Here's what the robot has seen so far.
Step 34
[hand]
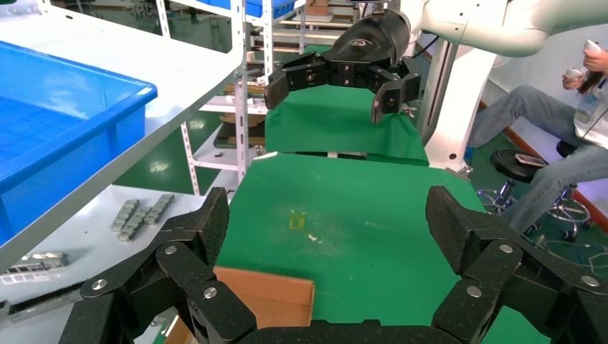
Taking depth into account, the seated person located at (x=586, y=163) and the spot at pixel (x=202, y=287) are 1889 mm apart.
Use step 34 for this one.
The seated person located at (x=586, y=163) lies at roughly 1427 mm from the camera.
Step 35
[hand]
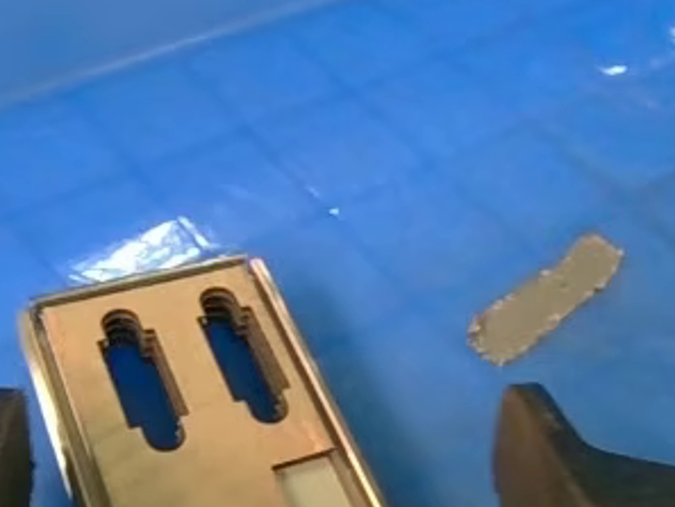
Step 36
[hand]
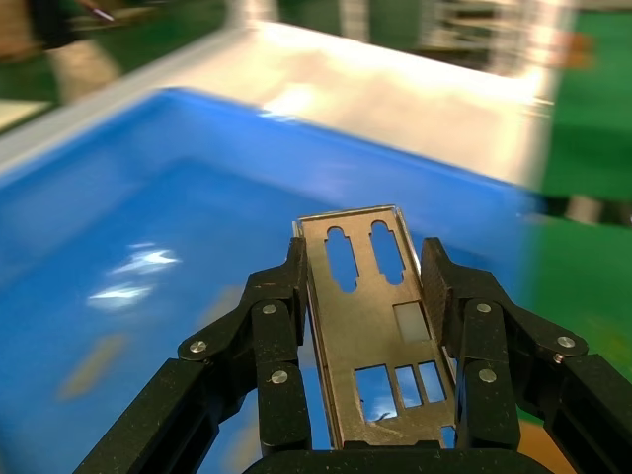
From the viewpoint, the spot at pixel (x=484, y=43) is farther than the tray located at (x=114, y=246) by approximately 1749 mm.
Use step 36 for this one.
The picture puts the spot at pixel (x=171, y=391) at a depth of 94 mm.
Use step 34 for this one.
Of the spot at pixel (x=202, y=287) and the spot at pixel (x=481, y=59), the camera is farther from the spot at pixel (x=481, y=59).
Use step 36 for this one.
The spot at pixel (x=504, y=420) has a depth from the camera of 83 mm.
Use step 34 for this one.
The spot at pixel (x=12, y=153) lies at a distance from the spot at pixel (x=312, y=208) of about 525 mm.
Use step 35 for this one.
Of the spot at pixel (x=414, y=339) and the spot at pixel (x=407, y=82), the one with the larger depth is the spot at pixel (x=407, y=82).
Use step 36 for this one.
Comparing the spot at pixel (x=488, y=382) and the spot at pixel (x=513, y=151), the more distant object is the spot at pixel (x=513, y=151).
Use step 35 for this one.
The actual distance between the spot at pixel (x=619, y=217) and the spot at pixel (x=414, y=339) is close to 68 mm.
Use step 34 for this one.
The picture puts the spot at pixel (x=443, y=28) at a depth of 539 mm.
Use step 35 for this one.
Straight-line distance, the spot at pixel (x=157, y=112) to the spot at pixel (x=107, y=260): 50 mm.
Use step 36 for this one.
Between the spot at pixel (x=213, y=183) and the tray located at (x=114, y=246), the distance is 107 mm.
